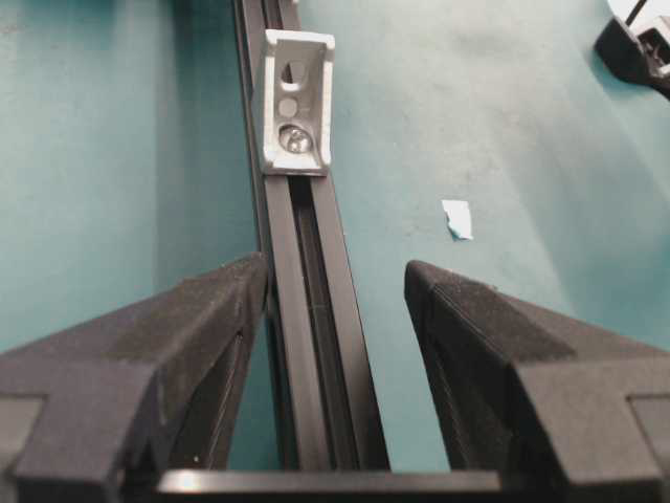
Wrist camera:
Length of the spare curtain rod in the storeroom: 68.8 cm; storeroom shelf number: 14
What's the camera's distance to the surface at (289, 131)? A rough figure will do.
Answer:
About 7 inches.
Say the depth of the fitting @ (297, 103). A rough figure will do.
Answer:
Looks like 7 inches.
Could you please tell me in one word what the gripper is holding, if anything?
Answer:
Nothing
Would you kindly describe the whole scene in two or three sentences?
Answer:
A dark, grooved rail runs up a blue-green surface, with a silver bracket and a screw mounted on it. A small pale scrap lies to the right of the rail, and part of a black object with a metal piece shows in the top right corner. The gripper's dark fingers are visible at the bottom of the view.
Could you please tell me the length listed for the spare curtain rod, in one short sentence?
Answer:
The spare curtain rod is listed as 68.8 cm long.
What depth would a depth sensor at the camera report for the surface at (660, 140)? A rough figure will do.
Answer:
About 12 inches.
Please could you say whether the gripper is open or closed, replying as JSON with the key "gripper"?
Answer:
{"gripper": "open"}
